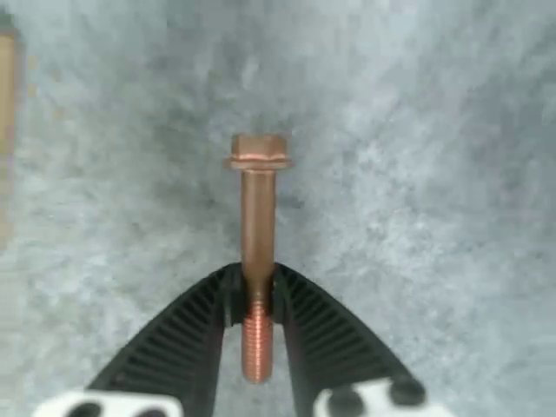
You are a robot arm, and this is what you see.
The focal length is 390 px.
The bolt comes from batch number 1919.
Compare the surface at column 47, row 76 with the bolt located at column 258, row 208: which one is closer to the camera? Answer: In this photo, of the surface at column 47, row 76 and the bolt located at column 258, row 208, the one closer to the camera is the bolt located at column 258, row 208.
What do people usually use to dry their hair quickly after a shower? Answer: A hair dryer.
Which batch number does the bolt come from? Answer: The bolt comes from batch number 1919.
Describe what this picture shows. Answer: A copper-coloured bolt with a flanged hex head lies between two black gripper fingers, with its threaded end pointing toward the bottom of the photo. Behind it is a mottled grey surface, and part of a tan object shows at the left edge.
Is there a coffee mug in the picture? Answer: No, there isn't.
